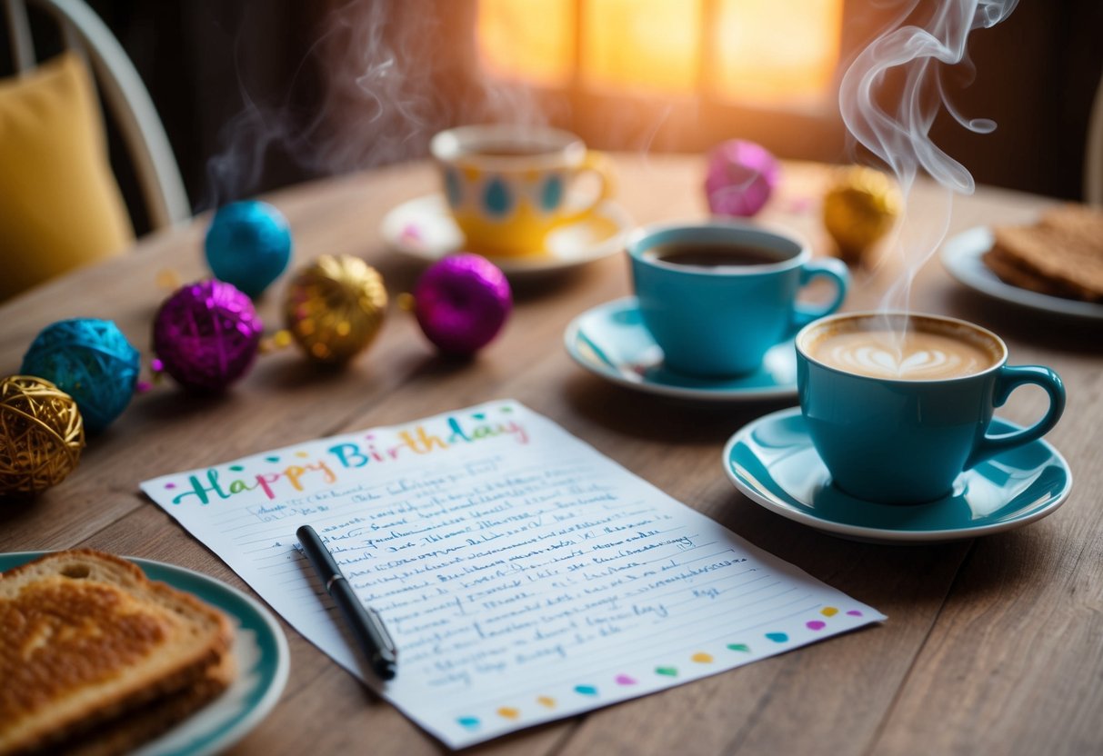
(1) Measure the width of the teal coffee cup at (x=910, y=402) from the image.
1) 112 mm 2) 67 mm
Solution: 1)
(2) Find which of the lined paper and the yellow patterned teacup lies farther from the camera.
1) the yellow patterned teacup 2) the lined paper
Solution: 1)
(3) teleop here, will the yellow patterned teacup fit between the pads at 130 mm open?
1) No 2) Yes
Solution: 2)
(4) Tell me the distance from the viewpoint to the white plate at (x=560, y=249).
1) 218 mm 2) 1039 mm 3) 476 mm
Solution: 2)
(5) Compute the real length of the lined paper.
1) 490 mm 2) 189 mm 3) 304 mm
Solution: 3)
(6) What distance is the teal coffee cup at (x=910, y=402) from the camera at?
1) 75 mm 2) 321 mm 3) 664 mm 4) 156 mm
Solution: 3)
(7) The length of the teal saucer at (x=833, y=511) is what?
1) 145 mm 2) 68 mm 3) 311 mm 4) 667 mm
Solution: 1)
